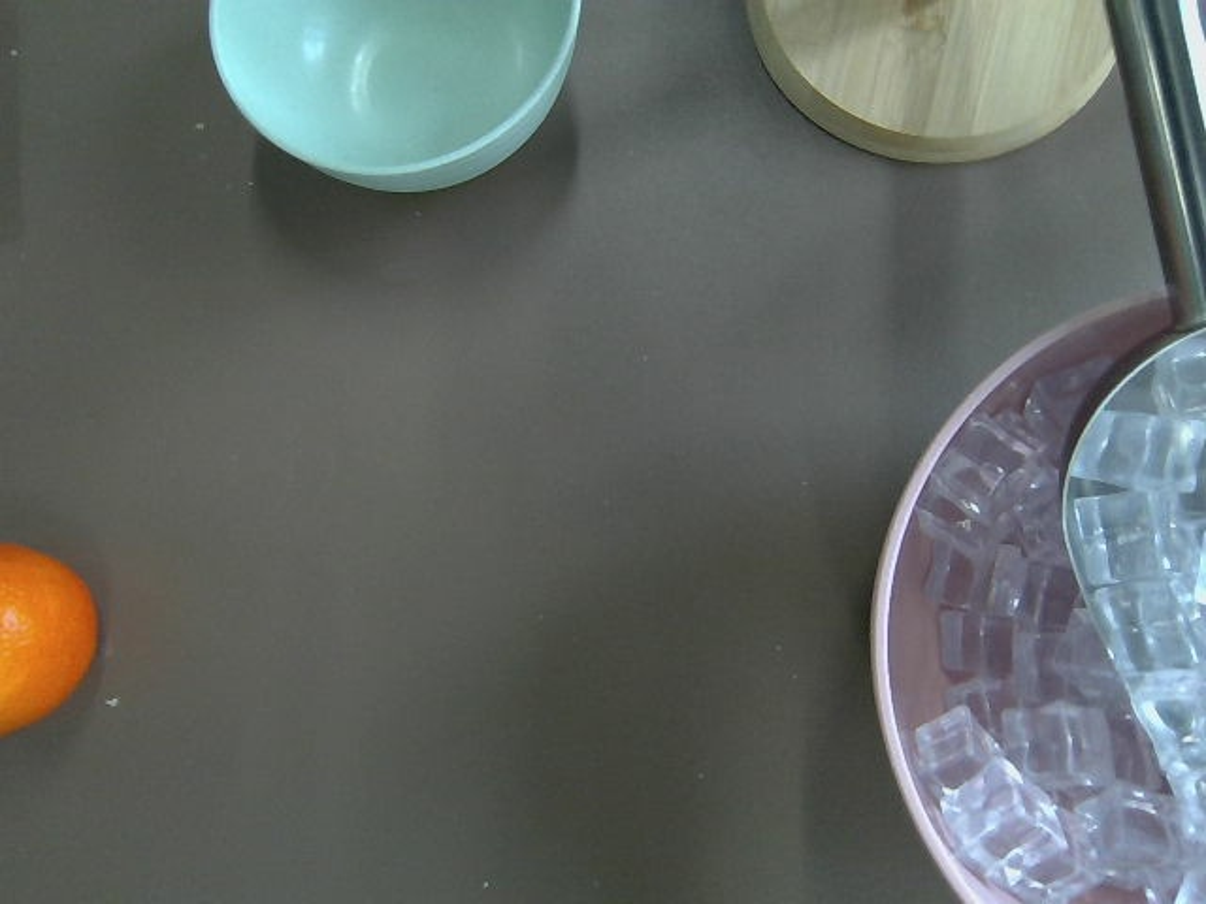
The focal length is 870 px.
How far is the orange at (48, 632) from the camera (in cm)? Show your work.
True span: about 5.8 cm
Edge pixels: (48, 556), (48, 714)
Span in the image = 714 - 556 = 158 px
Depth = focal length * true span / span in the image = 870 * 5.8 / 158 = 31.9 cm
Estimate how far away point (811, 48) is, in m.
0.343
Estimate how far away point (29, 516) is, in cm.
35.2
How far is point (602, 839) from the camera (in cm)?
31.8
